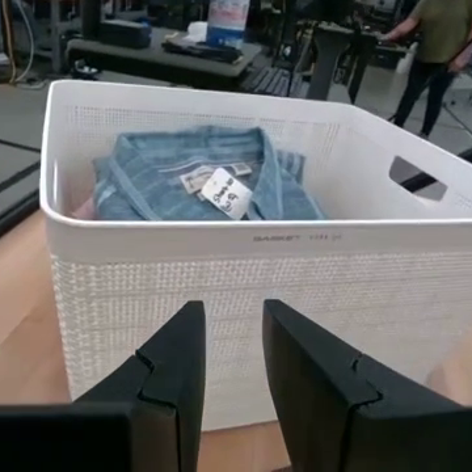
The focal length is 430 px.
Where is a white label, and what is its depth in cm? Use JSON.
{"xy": [227, 192], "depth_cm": 42.1}
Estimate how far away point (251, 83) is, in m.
1.16
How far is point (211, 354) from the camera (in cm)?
29.1
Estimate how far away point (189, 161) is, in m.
0.45
